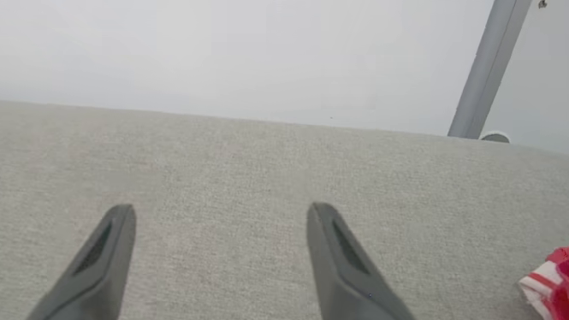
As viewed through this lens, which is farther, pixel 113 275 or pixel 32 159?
pixel 32 159

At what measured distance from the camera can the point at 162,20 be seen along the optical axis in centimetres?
53.2

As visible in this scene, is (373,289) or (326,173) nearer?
(373,289)

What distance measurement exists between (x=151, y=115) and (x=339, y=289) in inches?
13.61

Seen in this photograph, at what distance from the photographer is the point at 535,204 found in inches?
13.36

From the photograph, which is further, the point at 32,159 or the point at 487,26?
the point at 487,26

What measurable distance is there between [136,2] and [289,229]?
395 mm

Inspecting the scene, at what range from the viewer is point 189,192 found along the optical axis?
29.5 centimetres

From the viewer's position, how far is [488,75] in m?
0.578

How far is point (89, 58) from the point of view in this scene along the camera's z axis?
0.560m

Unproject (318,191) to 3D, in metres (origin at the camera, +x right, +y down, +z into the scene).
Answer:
(0.024, 0.022, 0.314)

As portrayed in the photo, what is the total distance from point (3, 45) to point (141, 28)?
215mm

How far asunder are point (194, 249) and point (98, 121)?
18.8 centimetres

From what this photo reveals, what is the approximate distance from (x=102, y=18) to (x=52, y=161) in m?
0.298

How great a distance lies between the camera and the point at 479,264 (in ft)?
0.910

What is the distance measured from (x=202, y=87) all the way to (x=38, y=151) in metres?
0.296

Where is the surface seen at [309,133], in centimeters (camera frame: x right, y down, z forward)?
(2.1, -2.3, 38.8)

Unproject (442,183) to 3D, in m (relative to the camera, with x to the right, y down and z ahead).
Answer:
(0.118, 0.017, 0.347)

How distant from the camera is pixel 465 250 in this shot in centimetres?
28.6

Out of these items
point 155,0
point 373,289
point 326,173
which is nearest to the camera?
point 373,289

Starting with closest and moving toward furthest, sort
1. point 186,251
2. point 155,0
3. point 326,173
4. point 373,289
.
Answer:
point 373,289 < point 186,251 < point 326,173 < point 155,0

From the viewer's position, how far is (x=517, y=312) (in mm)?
251

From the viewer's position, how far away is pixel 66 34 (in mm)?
540
